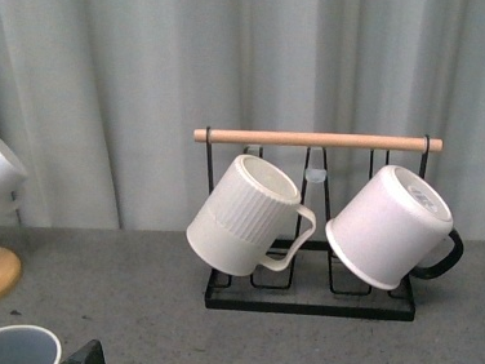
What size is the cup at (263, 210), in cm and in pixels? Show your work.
Real size ≈ 11.6 cm
Edge pixels: (222, 270), (287, 176)
Apparent size = √((287 − 222)² + (270 − 176)²) = 114 px
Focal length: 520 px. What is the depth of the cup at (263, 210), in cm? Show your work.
Distance from the camera = focal length × real size ÷ apparent size = 520 × 11.6 ÷ 114 = 52.9 cm
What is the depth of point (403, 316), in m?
0.540
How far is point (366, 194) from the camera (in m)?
0.479
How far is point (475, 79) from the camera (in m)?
0.615
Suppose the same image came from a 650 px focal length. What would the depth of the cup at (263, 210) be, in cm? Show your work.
Distance from the camera = focal length × real size ÷ apparent size = 650 × 11.6 ÷ 114 = 66.1 cm
